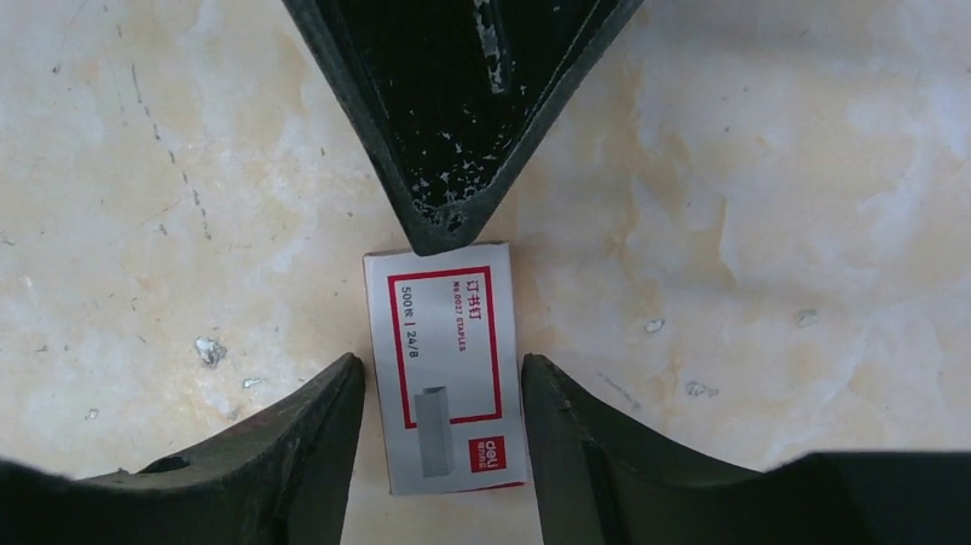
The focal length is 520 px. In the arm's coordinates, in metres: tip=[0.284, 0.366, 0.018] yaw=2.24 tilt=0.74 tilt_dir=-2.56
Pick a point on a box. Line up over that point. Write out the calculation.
Box: pixel (441, 308)
Spot straight below the gripper: (444, 365)
Gap right in the image ≈ -0.001 m
Gap up in the image ≈ 0.018 m
Image right, in the arm's axes = (cos(yaw), sin(yaw)) = (cos(2.24), sin(2.24)) = (-0.620, 0.784)
Image up, in the arm's axes = (-sin(yaw), cos(yaw)) = (-0.784, -0.620)
Move = gap right · image right + gap up · image up = -0.001 · (-0.620, 0.784) + 0.018 · (-0.784, -0.620) = (-0.013, -0.012) m
Target = tip + move = (0.284, 0.366) + (-0.013, -0.012) = (0.271, 0.354) m
Distance to move = √((-0.013)² + (-0.012)²) = 0.018 m
Lined up before the move (within 0.02 m)? 0.018 < 0.02, so yes
